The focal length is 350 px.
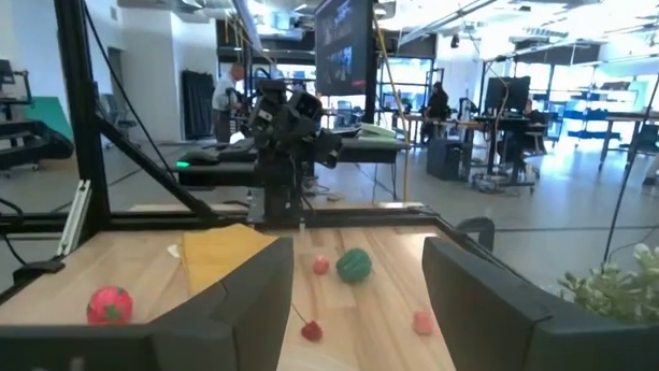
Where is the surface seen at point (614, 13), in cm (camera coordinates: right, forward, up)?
(389.2, 474.9, 234.8)

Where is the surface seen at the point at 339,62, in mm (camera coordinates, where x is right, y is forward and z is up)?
(30, 1100, 383)

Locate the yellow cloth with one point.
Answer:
[221,251]

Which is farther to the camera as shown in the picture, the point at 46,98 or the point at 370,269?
the point at 46,98

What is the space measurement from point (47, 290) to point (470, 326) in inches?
23.99

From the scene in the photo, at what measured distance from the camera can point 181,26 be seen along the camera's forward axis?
5167 mm

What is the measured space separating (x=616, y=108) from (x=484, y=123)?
2078 millimetres

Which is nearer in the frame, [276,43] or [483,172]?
[483,172]

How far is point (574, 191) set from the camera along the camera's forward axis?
14.711 feet

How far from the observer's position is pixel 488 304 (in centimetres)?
7.2

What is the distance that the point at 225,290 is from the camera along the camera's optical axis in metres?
0.07

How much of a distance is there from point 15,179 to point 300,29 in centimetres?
401.6

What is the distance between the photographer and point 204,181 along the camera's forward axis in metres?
1.04

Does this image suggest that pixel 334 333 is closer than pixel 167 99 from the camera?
Yes

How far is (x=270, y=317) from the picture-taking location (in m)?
0.08

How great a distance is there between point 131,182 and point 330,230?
367.4 centimetres

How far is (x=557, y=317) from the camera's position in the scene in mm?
60

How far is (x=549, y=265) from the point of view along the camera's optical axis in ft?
8.25
